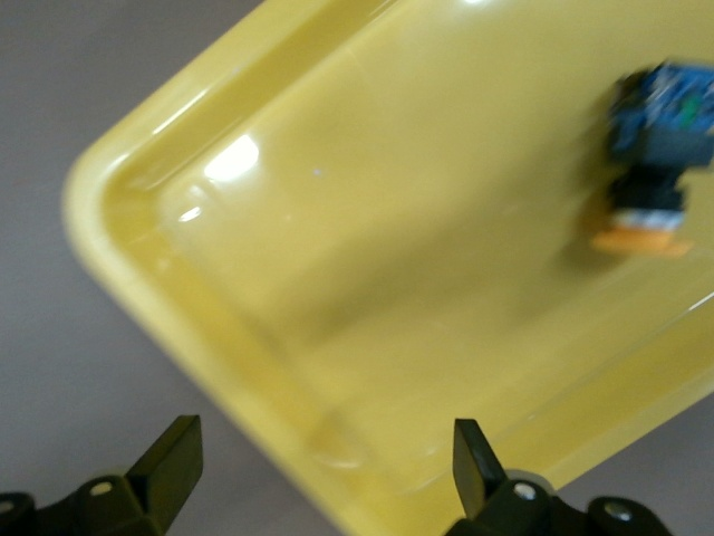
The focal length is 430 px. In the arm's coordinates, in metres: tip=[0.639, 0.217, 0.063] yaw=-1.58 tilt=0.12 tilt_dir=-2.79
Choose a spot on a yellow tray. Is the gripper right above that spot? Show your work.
Yellow tray: at (338, 217)
Spot straight below the gripper: (332, 354)
Error right in the picture ≈ 0.004 m
Error up in the picture ≈ 0.072 m
Picture right, in the arm's axes = (cos(yaw), sin(yaw)) = (cos(-1.58), sin(-1.58)) = (-0.009, -1.000)
Picture up, in the arm's axes = (-sin(yaw), cos(yaw)) = (1.000, -0.009)
Move = error right × picture right + error up × picture up = 0.004 × (-0.009, -1.000) + 0.072 × (1.000, -0.009) = (0.072, -0.005) m
Goal = tip + move = (0.639, 0.217) + (0.072, -0.005) = (0.711, 0.212) m
Length of the move = √(0.072² + (-0.005)²) = 0.072 m
Lined up (within 0.02 m)? 0.072 ≥ 0.02, so no
